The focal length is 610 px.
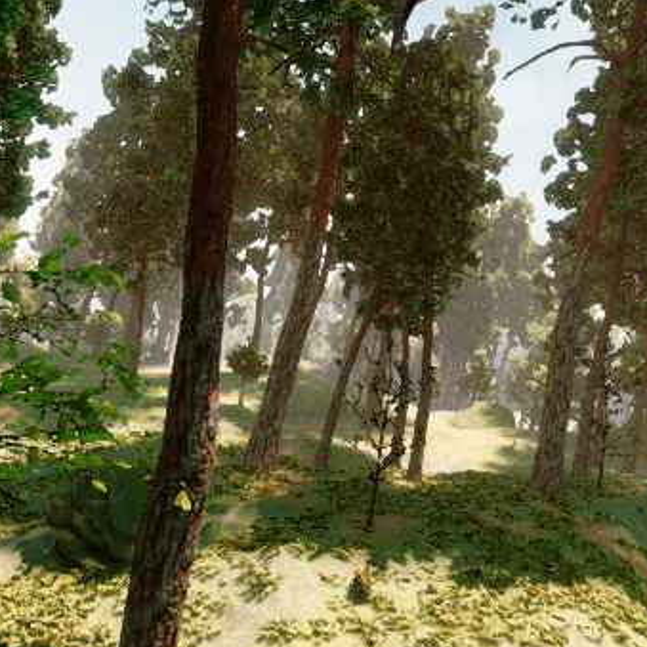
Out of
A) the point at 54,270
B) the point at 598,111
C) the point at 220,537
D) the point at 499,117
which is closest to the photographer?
the point at 54,270

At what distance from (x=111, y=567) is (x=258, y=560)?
14.4 feet

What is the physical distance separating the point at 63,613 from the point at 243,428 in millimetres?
23100

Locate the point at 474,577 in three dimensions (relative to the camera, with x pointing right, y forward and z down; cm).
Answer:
(402, 1608, 674)

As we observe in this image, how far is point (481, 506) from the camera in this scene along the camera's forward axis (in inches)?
851

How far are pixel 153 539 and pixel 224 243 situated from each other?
4874 millimetres

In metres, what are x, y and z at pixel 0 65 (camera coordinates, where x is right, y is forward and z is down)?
(-16.62, 31.92, -13.29)

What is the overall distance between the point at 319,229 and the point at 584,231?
12.0 m

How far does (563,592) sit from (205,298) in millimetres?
12365

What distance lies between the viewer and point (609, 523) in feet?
71.1

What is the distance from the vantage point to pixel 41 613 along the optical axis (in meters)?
14.9

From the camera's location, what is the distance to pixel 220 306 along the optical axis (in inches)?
398

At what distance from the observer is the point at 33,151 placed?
31.2 meters

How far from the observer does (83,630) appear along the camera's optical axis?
14621 millimetres

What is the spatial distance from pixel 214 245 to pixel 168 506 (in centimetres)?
424

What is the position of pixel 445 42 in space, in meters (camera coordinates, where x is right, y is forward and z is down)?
(6.56, 32.80, -14.99)

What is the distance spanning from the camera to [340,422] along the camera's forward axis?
180 feet

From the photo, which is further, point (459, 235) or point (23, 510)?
point (459, 235)

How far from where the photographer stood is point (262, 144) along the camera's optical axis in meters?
59.5

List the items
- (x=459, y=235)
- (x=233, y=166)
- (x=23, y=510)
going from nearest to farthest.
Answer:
1. (x=233, y=166)
2. (x=23, y=510)
3. (x=459, y=235)

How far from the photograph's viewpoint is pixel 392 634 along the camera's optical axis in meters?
13.8

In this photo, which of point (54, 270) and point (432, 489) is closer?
point (54, 270)

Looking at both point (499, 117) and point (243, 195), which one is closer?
point (243, 195)
